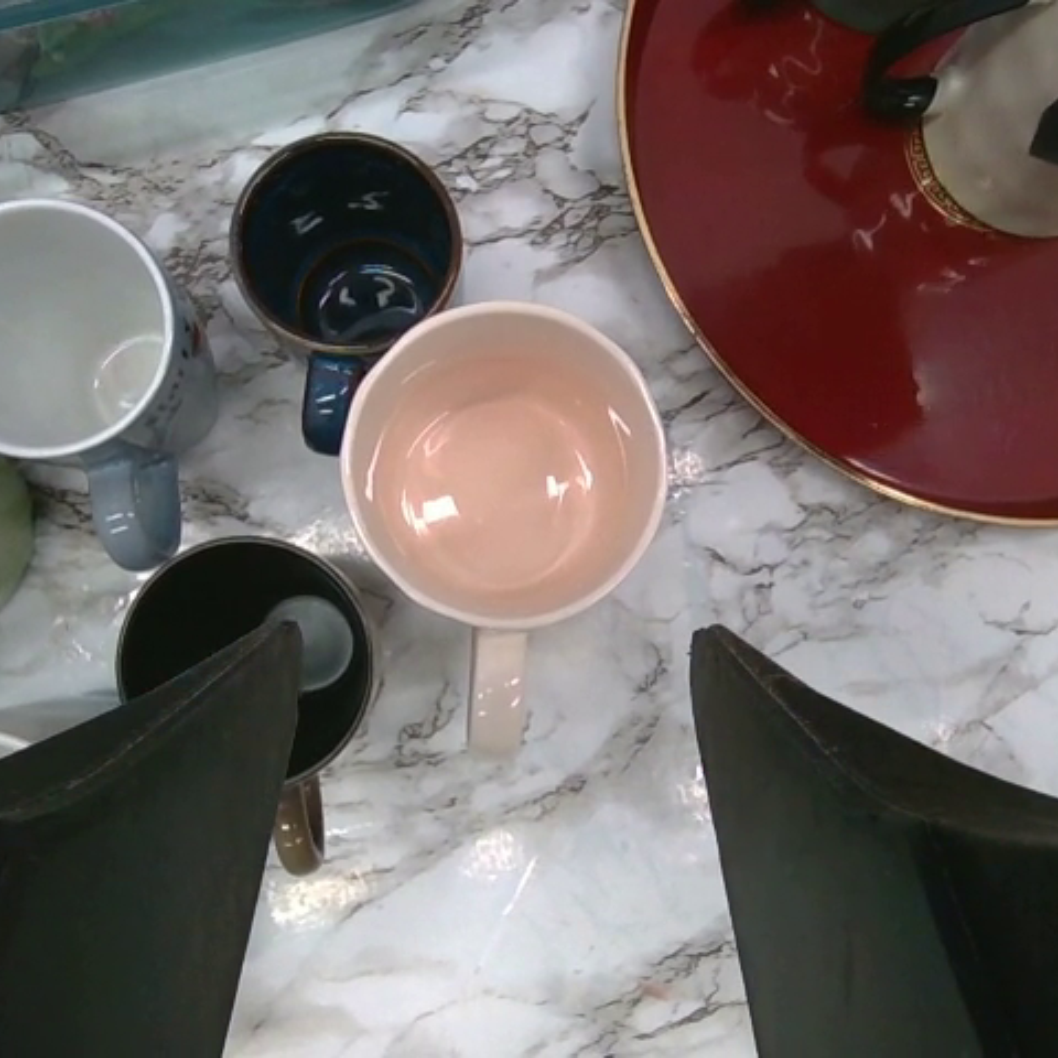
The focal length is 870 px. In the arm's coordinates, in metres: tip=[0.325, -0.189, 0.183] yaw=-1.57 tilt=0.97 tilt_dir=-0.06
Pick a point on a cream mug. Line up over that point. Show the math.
Cream mug: at (503, 463)
Going straight down, the gripper lands at: (480, 637)
Gap right in the image: about 0.009 m
Gap up in the image: about 0.062 m
Image right, in the arm's axes = (cos(yaw), sin(yaw)) = (cos(-1.57), sin(-1.57)) = (0.001, -1.000)
Image up, in the arm's axes = (-sin(yaw), cos(yaw)) = (1.000, 0.001)
Move = gap right * image right + gap up * image up = 0.009 * (0.001, -1.000) + 0.062 * (1.000, 0.001) = (0.062, -0.009) m
New position = tip + move = (0.325, -0.189) + (0.062, -0.009) = (0.387, -0.198) m
Distance to move = sqrt(0.062^2 + (-0.009)^2) = 0.063 m
Already lined up (within 0.02 m)? 0.063 >= 0.02, so no
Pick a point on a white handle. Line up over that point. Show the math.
White handle: at (497, 651)
Going straight down, the gripper lands at: (480, 637)
Gap right in the image: about 0.004 m
Gap up in the image: about -0.003 m
Image right, in the arm's axes = (cos(yaw), sin(yaw)) = (cos(-1.57), sin(-1.57)) = (0.001, -1.000)
Image up, in the arm's axes = (-sin(yaw), cos(yaw)) = (1.000, 0.001)
Move = gap right * image right + gap up * image up = 0.004 * (0.001, -1.000) + (-0.003) * (1.000, 0.001) = (-0.003, -0.004) m
New position = tip + move = (0.325, -0.189) + (-0.003, -0.004) = (0.322, -0.193) m
Distance to move = sqrt((-0.003)^2 + (-0.004)^2) = 0.005 m
Already lined up (within 0.02 m)? 0.005 < 0.02, so yes
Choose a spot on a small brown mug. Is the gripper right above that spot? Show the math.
Small brown mug: at (228, 585)
Going straight down, the gripper lands at: (480, 637)
Gap right in the image: about -0.074 m
Gap up in the image: about 0.015 m
Image right, in the arm's axes = (cos(yaw), sin(yaw)) = (cos(-1.57), sin(-1.57)) = (0.001, -1.000)
Image up, in the arm's axes = (-sin(yaw), cos(yaw)) = (1.000, 0.001)
Move = gap right * image right + gap up * image up = -0.074 * (0.001, -1.000) + 0.015 * (1.000, 0.001) = (0.015, 0.074) m
New position = tip + move = (0.325, -0.189) + (0.015, 0.074) = (0.340, -0.115) m
Distance to move = sqrt(0.015^2 + 0.074^2) = 0.076 m
Lined up (within 0.02 m)? 0.076 >= 0.02, so no
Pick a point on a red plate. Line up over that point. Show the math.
Red plate: at (977, 373)
Going straight down, the gripper lands at: (480, 637)
Gap right in the image: about 0.190 m
Gap up in the image: about 0.098 m
Image right, in the arm's axes = (cos(yaw), sin(yaw)) = (cos(-1.57), sin(-1.57)) = (0.001, -1.000)
Image up, in the arm's axes = (-sin(yaw), cos(yaw)) = (1.000, 0.001)
Move = gap right * image right + gap up * image up = 0.190 * (0.001, -1.000) + 0.098 * (1.000, 0.001) = (0.098, -0.190) m
New position = tip + move = (0.325, -0.189) + (0.098, -0.190) = (0.423, -0.379) m
Distance to move = sqrt(0.098^2 + (-0.190)^2) = 0.214 m
Already lined up (within 0.02 m)? 0.214 >= 0.02, so no
